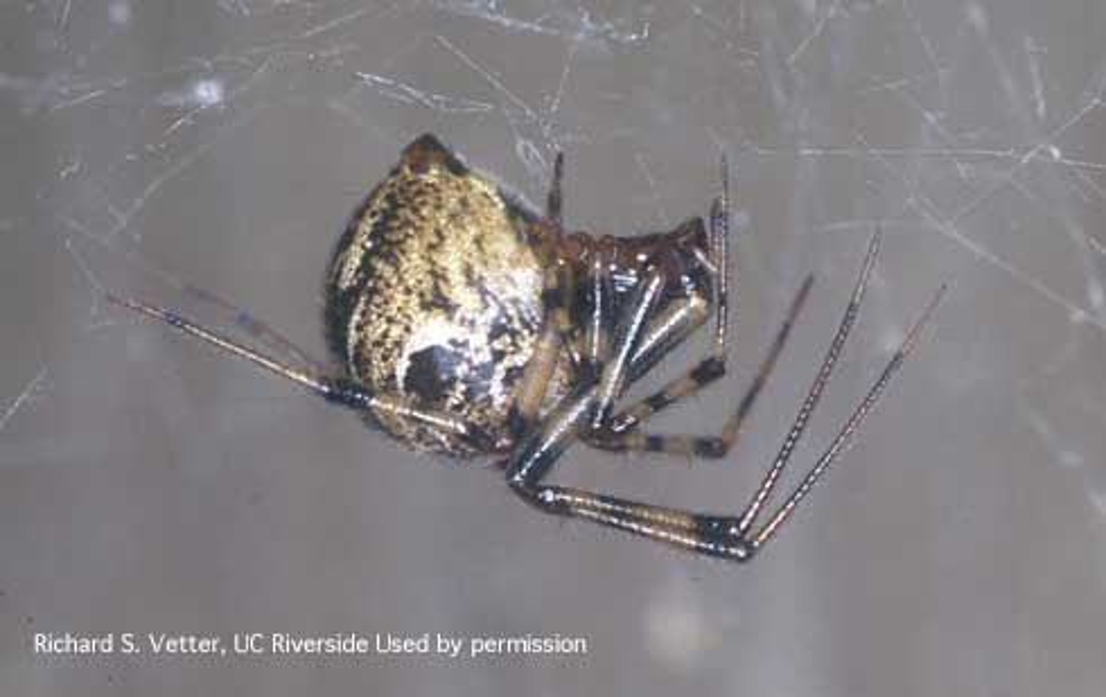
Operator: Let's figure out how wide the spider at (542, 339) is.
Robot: Something like 0.2 inches.
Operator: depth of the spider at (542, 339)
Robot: Estimated at 1.3 inches.
